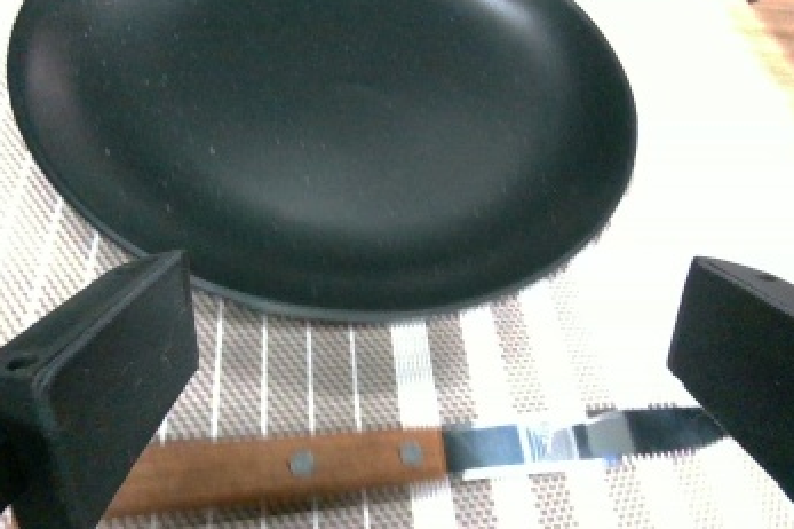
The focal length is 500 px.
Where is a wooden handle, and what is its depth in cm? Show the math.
Location: (188, 475)
Endpoints: (272, 441), (277, 500)
Apparent size = sqrt((277 - 272)**2 + (500 - 441)**2) = 59 px
Actual size ~ 1.3 cm
Distance from the camera = focal length * actual size / apparent size = 500 * 1.3 / 59 = 11.0 cm
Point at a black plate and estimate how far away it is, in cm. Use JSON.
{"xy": [360, 136], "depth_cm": 18.3}
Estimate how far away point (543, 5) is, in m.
0.218
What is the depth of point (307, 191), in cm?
16.7
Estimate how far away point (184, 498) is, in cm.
11.3
